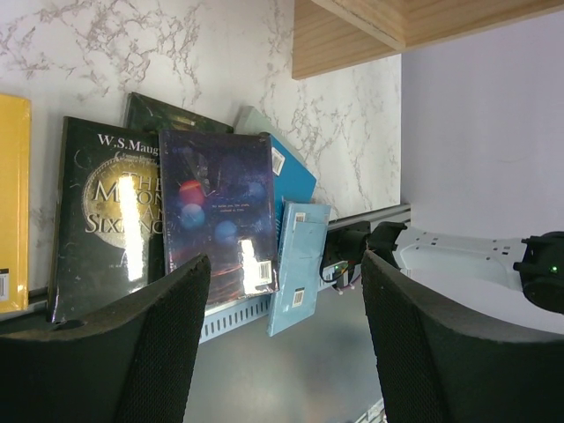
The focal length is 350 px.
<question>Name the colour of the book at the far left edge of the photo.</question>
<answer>yellow</answer>
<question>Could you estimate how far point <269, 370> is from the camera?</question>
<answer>Its depth is about 62cm.</answer>
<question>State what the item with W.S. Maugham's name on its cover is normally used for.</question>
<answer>reading</answer>
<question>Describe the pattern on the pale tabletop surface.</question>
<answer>grey marble-like veining</answer>
